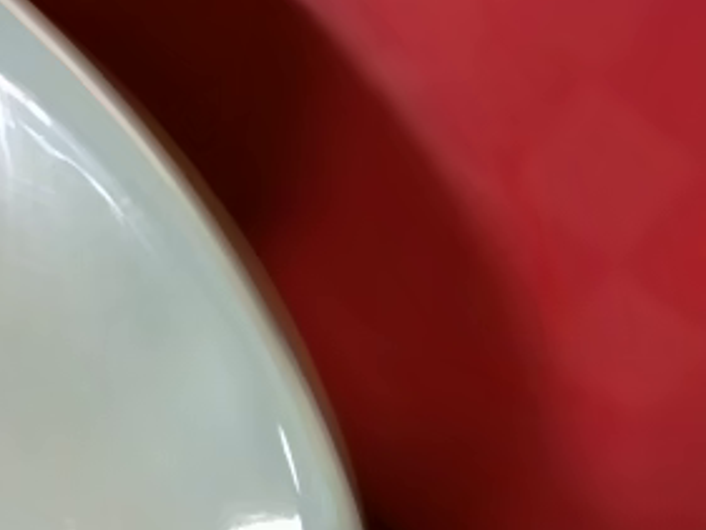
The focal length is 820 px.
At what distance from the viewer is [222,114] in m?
0.085

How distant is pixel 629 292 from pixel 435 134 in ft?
0.079

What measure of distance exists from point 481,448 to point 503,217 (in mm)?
25

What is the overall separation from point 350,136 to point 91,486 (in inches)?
2.18

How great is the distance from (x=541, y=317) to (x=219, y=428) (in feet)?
0.127

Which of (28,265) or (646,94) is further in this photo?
(28,265)

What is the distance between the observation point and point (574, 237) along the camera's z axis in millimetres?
78

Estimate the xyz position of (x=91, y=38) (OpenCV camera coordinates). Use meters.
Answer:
(-0.027, -0.023, 0.086)

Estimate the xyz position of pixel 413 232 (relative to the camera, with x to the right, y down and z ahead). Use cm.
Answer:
(0.6, -0.3, 8.2)

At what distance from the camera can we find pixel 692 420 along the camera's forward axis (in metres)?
0.080

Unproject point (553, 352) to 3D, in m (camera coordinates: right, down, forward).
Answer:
(0.020, 0.009, 0.082)

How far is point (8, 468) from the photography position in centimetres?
10.5

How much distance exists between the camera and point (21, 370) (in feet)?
0.324

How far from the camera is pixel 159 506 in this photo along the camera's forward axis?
0.325 ft

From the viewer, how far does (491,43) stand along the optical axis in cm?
7.6

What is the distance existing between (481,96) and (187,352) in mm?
42

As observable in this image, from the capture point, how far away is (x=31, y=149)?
90mm

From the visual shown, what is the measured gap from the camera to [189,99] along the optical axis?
0.279ft

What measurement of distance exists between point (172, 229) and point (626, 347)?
0.158ft
